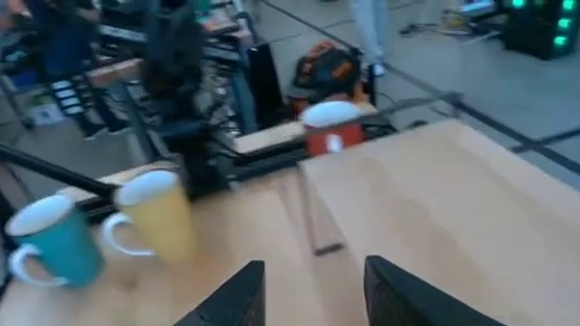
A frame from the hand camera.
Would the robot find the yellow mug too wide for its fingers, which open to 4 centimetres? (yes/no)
Yes
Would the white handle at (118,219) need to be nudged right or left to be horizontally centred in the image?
right
